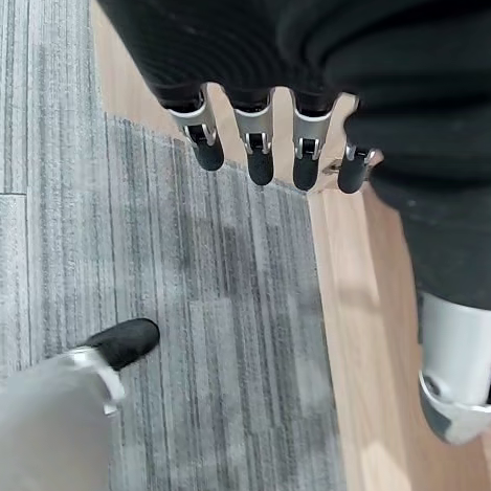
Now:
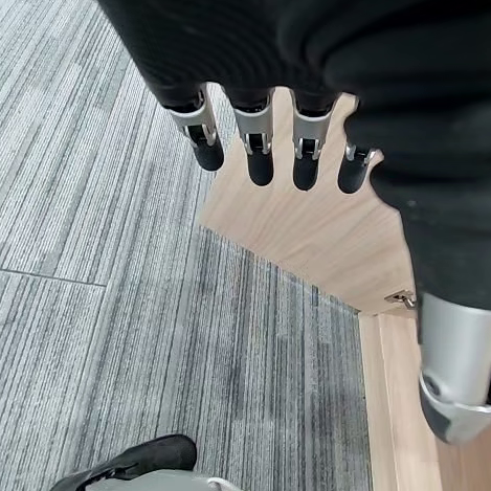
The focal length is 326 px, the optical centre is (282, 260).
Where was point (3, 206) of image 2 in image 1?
out of view
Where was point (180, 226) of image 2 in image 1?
[92, 119]
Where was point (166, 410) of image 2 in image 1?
[123, 301]
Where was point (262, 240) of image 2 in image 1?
hidden
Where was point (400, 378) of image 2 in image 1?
[345, 246]
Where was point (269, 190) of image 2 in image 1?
hidden
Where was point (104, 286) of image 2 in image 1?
[24, 194]
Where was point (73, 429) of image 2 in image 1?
[36, 326]
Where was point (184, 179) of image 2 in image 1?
[84, 61]
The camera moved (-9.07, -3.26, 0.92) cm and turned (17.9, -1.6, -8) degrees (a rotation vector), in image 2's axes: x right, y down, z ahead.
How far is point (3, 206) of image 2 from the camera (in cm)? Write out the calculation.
Match in image 1: out of view, so can't triangulate
Depth by eye: about 49.7 cm
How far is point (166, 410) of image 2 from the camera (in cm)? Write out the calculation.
Match in image 1: (123, 301)
Lens distortion: small
Corrected for the turn = (123, 301) rotated by (-17.9, 1.6, 8) degrees = (110, 386)
Parallax in x = 110 - 166 = -56 px
Pixels from centre = 110 - 282 = -172 px
Depth = (focal length * move right - pixels from centre * move ahead) / parallax = (326 * (-9.07) - (-172) * 0.92) / (-56) = (-2956.82 - (-158.24)) / (-56) = -2798.58 / (-56) = 50.0 cm
